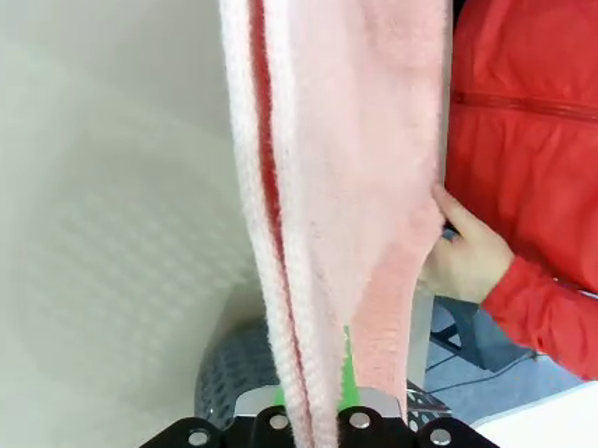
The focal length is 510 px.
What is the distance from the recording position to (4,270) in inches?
17.74

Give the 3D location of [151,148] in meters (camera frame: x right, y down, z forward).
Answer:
(-0.142, -0.073, 0.469)

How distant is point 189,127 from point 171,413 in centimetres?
32.3

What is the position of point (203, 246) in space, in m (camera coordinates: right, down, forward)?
(-0.097, 0.023, 0.508)

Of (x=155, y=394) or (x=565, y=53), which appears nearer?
(x=565, y=53)

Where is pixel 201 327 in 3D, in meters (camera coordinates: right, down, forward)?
(-0.105, 0.111, 0.530)

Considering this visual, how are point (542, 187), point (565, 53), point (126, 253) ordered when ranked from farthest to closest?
point (126, 253) > point (542, 187) > point (565, 53)

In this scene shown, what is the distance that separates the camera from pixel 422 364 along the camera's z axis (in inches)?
25.24

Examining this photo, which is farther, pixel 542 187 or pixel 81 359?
pixel 81 359

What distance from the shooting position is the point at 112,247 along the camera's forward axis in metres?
0.480

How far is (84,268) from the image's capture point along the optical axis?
1.563 feet

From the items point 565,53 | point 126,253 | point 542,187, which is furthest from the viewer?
point 126,253

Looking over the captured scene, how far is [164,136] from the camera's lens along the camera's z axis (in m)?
0.469

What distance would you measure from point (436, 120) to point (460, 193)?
0.098 metres

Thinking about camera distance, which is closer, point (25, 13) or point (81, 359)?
point (25, 13)

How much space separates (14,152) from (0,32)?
0.386 feet

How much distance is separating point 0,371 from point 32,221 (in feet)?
0.587

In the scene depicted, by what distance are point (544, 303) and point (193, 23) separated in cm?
42.7

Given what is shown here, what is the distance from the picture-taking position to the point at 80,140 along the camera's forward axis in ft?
1.463

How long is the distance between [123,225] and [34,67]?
0.179 m

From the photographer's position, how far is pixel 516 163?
1.512 feet

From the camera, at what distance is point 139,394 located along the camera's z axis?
527 millimetres

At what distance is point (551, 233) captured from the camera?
436 millimetres
